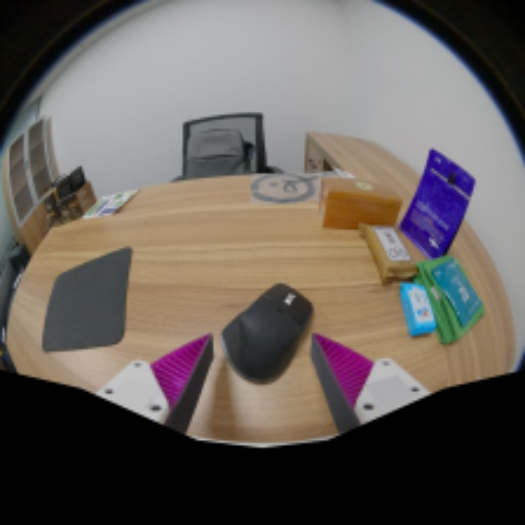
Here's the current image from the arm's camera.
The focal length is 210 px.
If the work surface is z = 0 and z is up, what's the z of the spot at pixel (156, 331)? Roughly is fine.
Roughly 0 inches
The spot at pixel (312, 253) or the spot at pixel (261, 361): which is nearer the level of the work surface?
The spot at pixel (312, 253)
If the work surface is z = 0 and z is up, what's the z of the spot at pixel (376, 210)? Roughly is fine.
Roughly 2 inches
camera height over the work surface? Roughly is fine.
Roughly 9 inches
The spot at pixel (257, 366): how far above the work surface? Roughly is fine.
Roughly 1 inch
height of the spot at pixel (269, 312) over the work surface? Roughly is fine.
Roughly 2 inches
